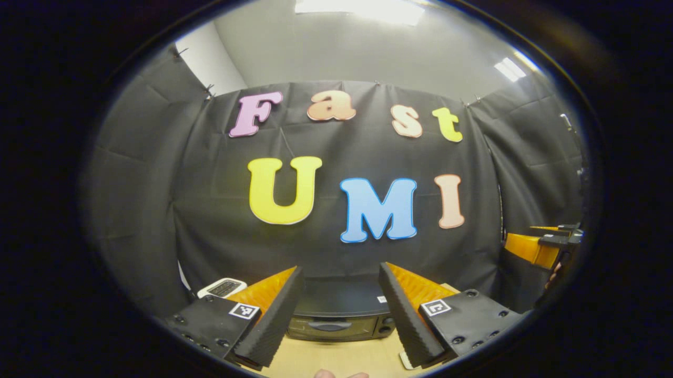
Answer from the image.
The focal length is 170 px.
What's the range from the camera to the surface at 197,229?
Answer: Depth: 65.3 cm.
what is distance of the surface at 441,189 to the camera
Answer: 74.2 cm or so.
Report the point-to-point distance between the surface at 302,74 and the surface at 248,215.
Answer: It's about 243.0 cm.
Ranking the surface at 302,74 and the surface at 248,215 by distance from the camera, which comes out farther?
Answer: It's the surface at 302,74.
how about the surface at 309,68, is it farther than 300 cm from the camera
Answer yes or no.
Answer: no
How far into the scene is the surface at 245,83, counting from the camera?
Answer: The depth is 189.0 cm.
